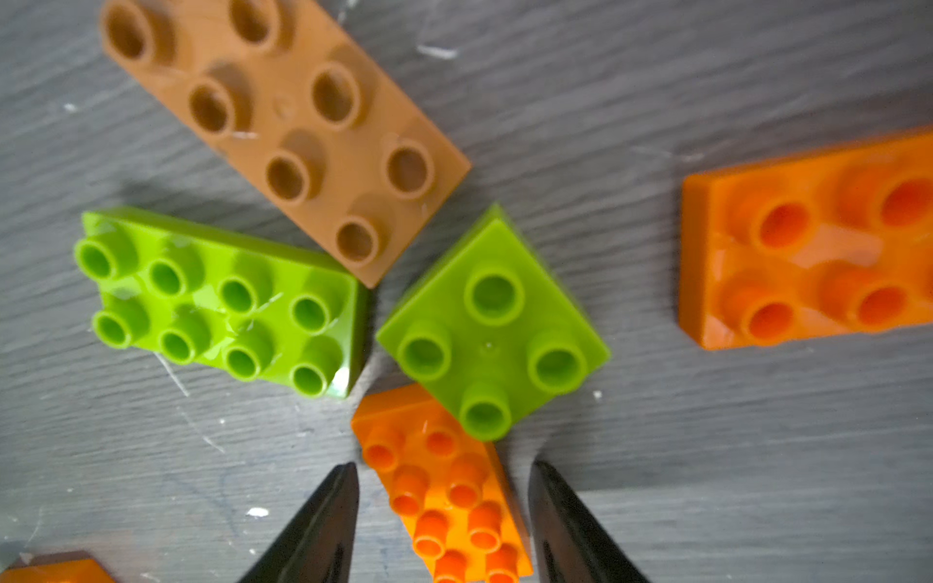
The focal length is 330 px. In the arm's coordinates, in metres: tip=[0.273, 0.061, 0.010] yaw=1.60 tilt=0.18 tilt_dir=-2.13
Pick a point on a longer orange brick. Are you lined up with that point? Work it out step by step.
Longer orange brick: at (257, 69)
Spot straight below the gripper: (457, 479)
Error right in the picture ≈ -0.034 m
Error up in the picture ≈ 0.094 m
Picture right, in the arm's axes = (cos(yaw), sin(yaw)) = (cos(1.60), sin(1.60)) = (-0.029, 1.000)
Picture up, in the arm's axes = (-sin(yaw), cos(yaw)) = (-1.000, -0.029)
Move = error right · picture right + error up · picture up = -0.034 · (-0.029, 1.000) + 0.094 · (-1.000, -0.029) = (-0.093, -0.037) m
Goal = tip + move = (0.273, 0.061) + (-0.093, -0.037) = (0.180, 0.024) m
Length of the move = √((-0.093)² + (-0.037)²) = 0.100 m
Lined up (within 0.02 m)? 0.100 ≥ 0.02, so no
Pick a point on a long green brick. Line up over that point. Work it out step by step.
Long green brick: at (234, 302)
Spot straight below the gripper: (457, 479)
Error right in the picture ≈ -0.048 m
Error up in the picture ≈ 0.053 m
Picture right, in the arm's axes = (cos(yaw), sin(yaw)) = (cos(1.60), sin(1.60)) = (-0.029, 1.000)
Picture up, in the arm's axes = (-sin(yaw), cos(yaw)) = (-1.000, -0.029)
Move = error right · picture right + error up · picture up = -0.048 · (-0.029, 1.000) + 0.053 · (-1.000, -0.029) = (-0.052, -0.050) m
Goal = tip + move = (0.273, 0.061) + (-0.052, -0.050) = (0.221, 0.011) m
Length of the move = √((-0.052)² + (-0.050)²) = 0.072 m
Already lined up (within 0.02 m)? 0.072 ≥ 0.02, so no
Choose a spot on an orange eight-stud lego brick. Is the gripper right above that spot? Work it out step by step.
Orange eight-stud lego brick: at (808, 241)
Spot straight below the gripper: (457, 479)
Error right in the picture ≈ 0.057 m
Error up in the picture ≈ 0.070 m
Picture right, in the arm's axes = (cos(yaw), sin(yaw)) = (cos(1.60), sin(1.60)) = (-0.029, 1.000)
Picture up, in the arm's axes = (-sin(yaw), cos(yaw)) = (-1.000, -0.029)
Move = error right · picture right + error up · picture up = 0.057 · (-0.029, 1.000) + 0.070 · (-1.000, -0.029) = (-0.072, 0.055) m
Goal = tip + move = (0.273, 0.061) + (-0.072, 0.055) = (0.201, 0.116) m
Length of the move = √((-0.072)² + 0.055²) = 0.091 m
Lined up (within 0.02 m)? 0.091 ≥ 0.02, so no
